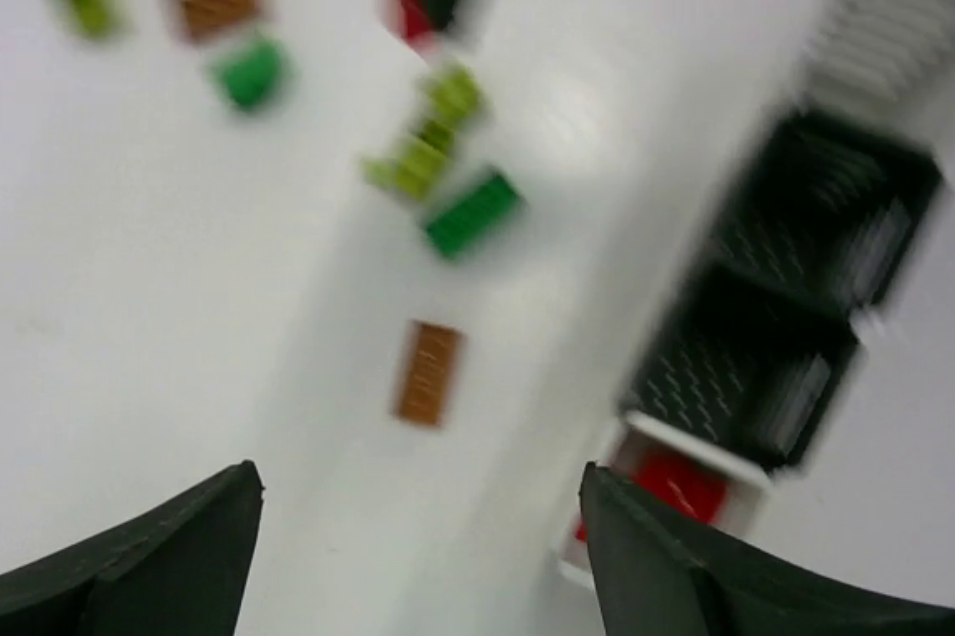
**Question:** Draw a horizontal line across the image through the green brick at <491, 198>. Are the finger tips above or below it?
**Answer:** below

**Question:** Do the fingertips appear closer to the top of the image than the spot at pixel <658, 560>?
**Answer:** yes

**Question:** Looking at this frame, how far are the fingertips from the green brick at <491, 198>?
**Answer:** 301 millimeters

